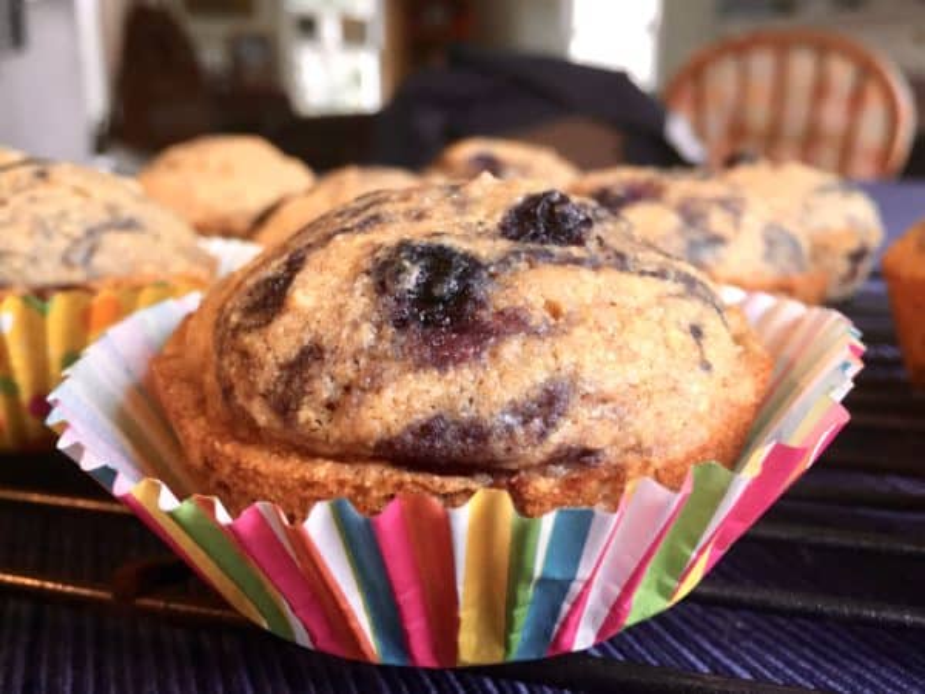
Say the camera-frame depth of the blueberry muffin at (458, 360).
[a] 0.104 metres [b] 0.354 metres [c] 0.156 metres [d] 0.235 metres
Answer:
c
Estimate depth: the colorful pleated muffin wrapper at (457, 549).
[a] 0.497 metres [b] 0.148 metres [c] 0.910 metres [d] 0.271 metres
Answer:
b
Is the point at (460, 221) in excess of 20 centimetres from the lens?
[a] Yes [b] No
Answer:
b
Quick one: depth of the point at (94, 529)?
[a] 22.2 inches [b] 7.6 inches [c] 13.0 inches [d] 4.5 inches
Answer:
b
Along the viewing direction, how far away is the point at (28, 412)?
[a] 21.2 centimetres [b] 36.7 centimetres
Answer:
a
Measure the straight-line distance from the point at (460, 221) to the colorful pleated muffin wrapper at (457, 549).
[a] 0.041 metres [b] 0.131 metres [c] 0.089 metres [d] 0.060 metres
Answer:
a
